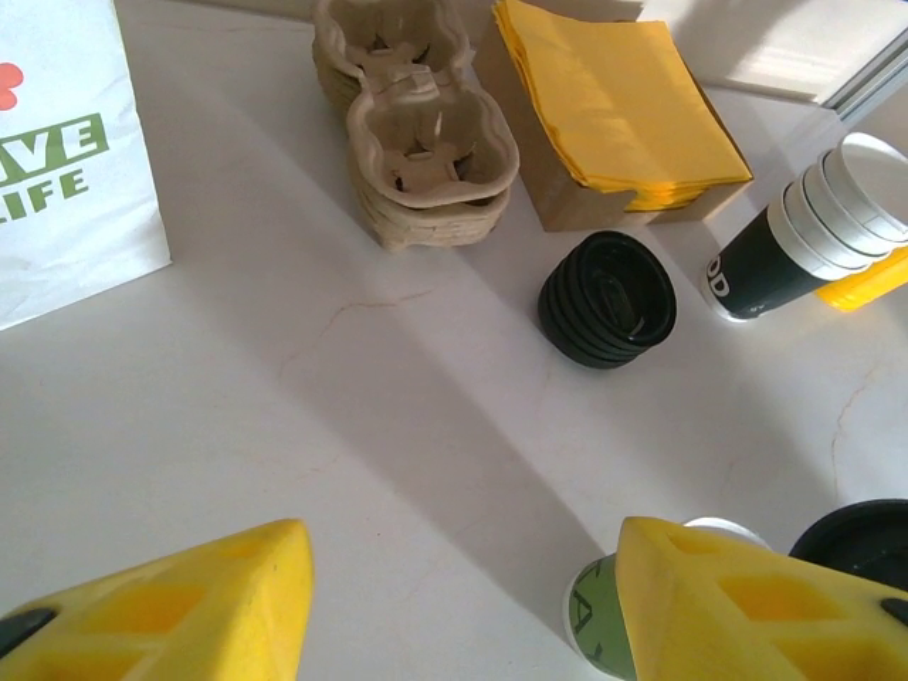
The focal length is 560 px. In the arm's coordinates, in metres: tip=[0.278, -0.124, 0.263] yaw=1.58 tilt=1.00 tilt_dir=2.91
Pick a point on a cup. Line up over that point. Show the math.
Cup: pixel (768, 268)
Spot straight below the gripper: (310, 618)
Offset right in the picture ≈ 0.319 m
Offset up in the picture ≈ 0.246 m
Picture right, in the arm's axes = (cos(yaw), sin(yaw)) = (cos(1.58), sin(1.58)) = (-0.009, 1.000)
Picture up, in the arm's axes = (-sin(yaw), cos(yaw)) = (-1.000, -0.009)
Move = offset right · picture right + offset up · picture up = 0.319 · (-0.009, 1.000) + 0.246 · (-1.000, -0.009) = (-0.249, 0.317) m
Goal = tip + move = (0.278, -0.124) + (-0.249, 0.317) = (0.029, 0.193) m
Length of the move = √((-0.249)² + 0.317²) = 0.403 m
Lined up before moving (within 0.02 m)? 0.403 ≥ 0.02, so no
